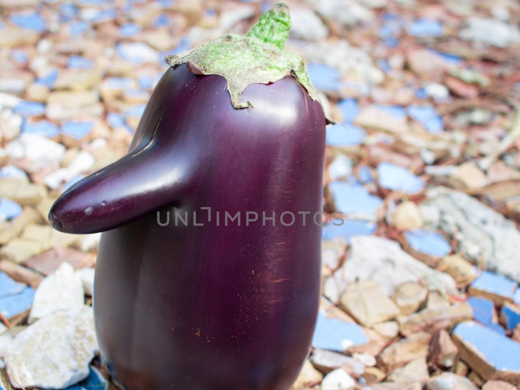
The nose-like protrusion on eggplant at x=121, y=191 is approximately 0.024 m in width.
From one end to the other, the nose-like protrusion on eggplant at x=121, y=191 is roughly 0.059 m.
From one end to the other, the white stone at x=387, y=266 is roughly 0.067 m.
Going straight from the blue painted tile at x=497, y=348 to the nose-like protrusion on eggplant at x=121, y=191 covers 0.242 m.
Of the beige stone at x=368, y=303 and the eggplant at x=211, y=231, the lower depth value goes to the eggplant.
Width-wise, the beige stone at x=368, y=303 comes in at 0.025 m.
